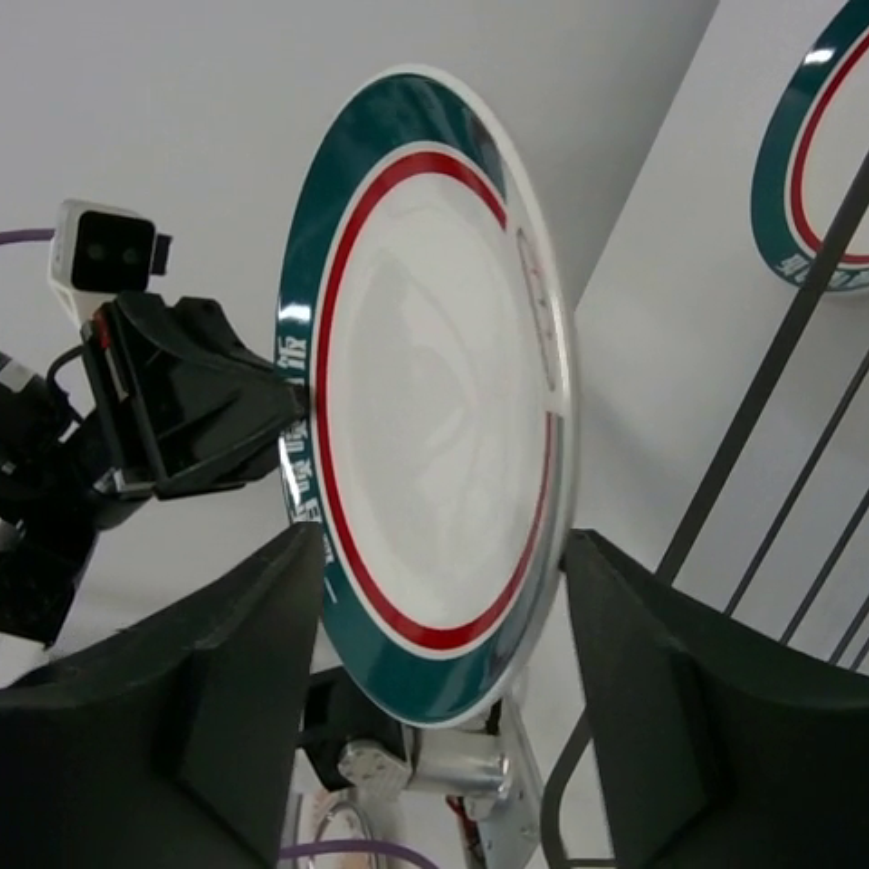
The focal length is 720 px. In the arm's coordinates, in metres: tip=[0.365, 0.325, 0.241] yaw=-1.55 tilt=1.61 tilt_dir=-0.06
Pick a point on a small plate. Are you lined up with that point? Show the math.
Small plate: pixel (426, 321)
Where the gripper would land, going straight down: (528, 571)
Error right in the image: about -0.016 m
Error up in the image: about 0.104 m
Image right, in the arm's axes = (cos(yaw), sin(yaw)) = (cos(-1.55), sin(-1.55)) = (0.021, -1.000)
Image up, in the arm's axes = (-sin(yaw), cos(yaw)) = (1.000, 0.021)
Move = error right * image right + error up * image up = -0.016 * (0.021, -1.000) + 0.104 * (1.000, 0.021) = (0.104, 0.018) m
Goal = tip + move = (0.365, 0.325) + (0.104, 0.018) = (0.469, 0.343) m
Distance to move = sqrt(0.104^2 + 0.018^2) = 0.106 m
Lined up (within 0.02 m)? 0.106 >= 0.02, so no
